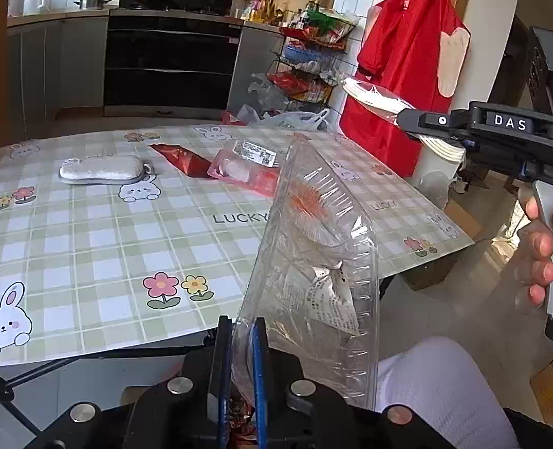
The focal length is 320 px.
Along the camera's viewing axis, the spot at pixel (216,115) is 2.236 m out.
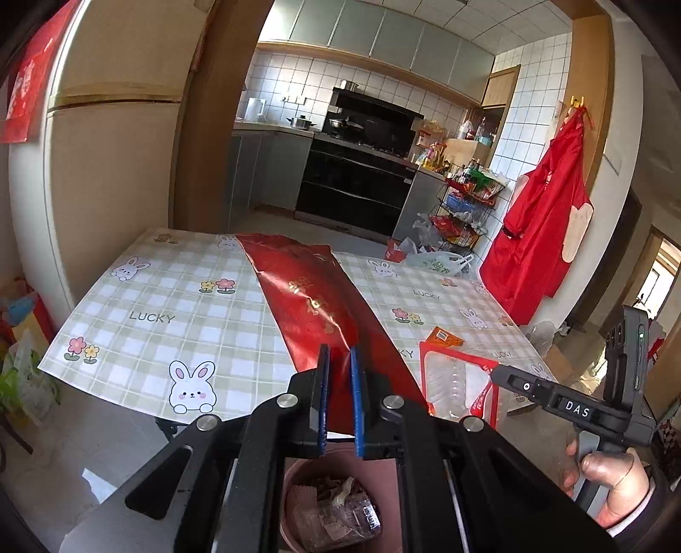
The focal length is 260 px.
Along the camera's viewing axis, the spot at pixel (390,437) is 0.065 m out.
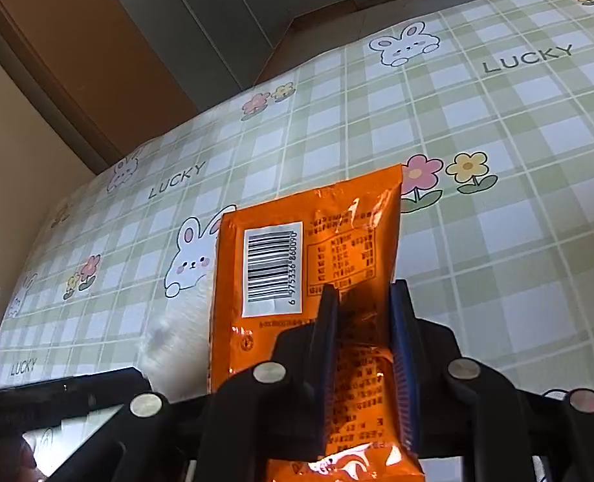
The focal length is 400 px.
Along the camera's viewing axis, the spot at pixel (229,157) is 0.434 m out.
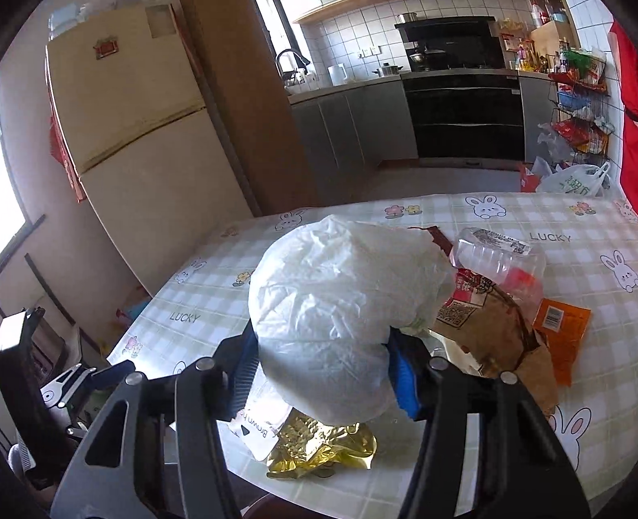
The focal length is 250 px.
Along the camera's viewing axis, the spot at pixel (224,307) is 0.422 m out.
